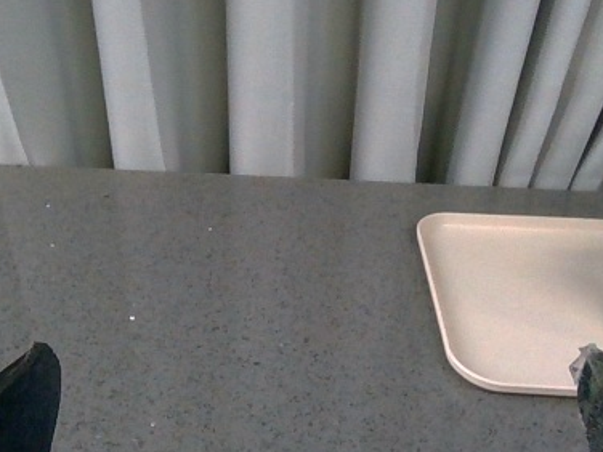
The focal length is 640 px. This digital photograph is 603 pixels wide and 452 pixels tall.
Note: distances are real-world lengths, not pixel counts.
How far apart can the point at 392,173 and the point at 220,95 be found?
0.205 m

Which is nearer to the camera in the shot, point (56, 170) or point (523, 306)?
point (523, 306)

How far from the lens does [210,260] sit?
0.557 meters

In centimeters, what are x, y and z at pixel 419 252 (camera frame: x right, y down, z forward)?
(10.5, 2.4, 58.4)

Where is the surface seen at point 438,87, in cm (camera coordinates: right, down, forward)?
(14.1, -14.4, 67.8)

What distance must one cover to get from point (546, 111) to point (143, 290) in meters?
0.424

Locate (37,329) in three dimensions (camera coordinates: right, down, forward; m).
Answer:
(-0.197, 0.077, 0.465)

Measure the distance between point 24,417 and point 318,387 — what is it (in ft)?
1.177

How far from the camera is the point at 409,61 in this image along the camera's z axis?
0.627m

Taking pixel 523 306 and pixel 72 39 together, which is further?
pixel 72 39

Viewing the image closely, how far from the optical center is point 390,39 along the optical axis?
61.7cm

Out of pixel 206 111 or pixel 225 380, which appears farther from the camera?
pixel 206 111

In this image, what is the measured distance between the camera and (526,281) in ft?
1.806

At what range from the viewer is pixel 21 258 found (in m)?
0.546

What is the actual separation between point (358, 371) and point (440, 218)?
0.750ft

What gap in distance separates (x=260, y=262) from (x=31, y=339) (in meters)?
0.199

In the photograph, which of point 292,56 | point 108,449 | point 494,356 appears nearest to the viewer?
point 108,449

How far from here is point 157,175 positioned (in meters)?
0.707

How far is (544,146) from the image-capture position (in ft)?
2.245

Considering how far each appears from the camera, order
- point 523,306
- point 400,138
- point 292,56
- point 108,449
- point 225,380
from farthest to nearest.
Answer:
1. point 400,138
2. point 292,56
3. point 523,306
4. point 225,380
5. point 108,449

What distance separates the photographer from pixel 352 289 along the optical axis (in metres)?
0.531

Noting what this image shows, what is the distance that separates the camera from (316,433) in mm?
393

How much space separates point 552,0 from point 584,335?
303mm
